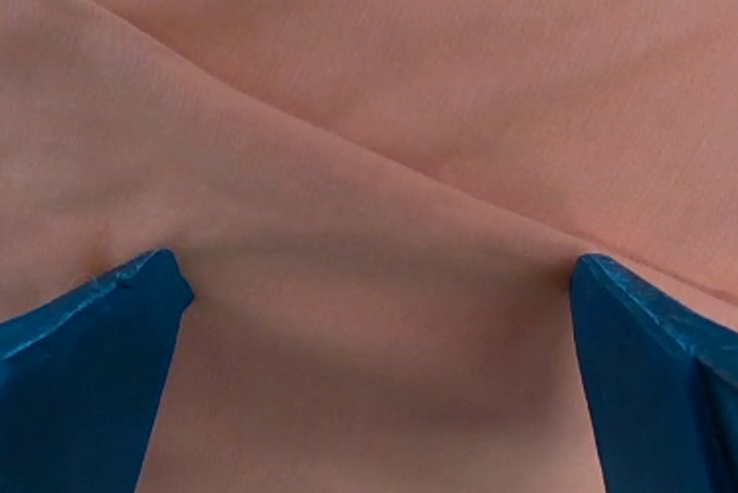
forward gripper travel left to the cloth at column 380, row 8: 3.7 cm.
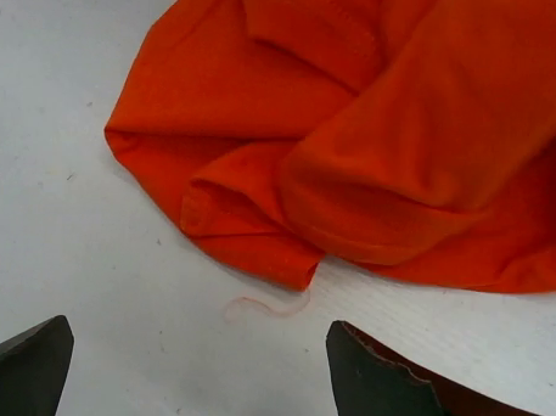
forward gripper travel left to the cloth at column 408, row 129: 8.5 cm.
